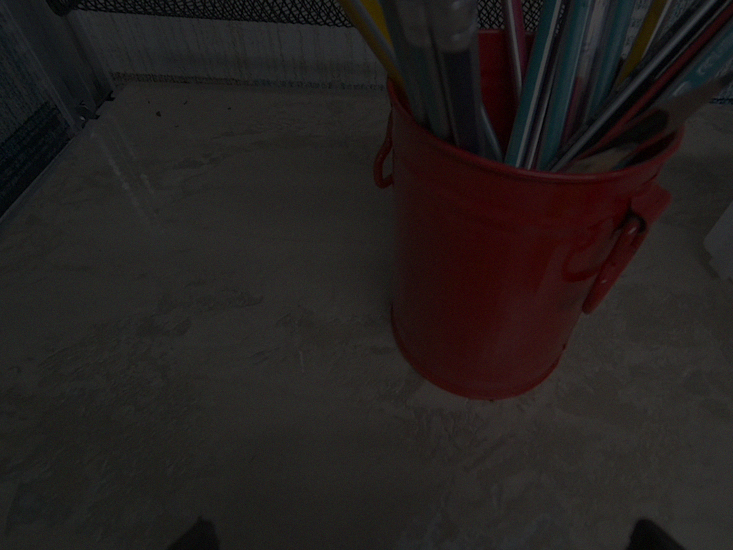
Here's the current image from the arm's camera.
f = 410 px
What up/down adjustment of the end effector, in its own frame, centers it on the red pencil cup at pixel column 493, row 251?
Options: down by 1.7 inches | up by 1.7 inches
up by 1.7 inches
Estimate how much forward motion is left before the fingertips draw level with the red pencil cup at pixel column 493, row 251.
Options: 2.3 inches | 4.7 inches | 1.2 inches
2.3 inches
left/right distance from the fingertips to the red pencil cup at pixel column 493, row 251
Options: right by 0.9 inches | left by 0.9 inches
right by 0.9 inches
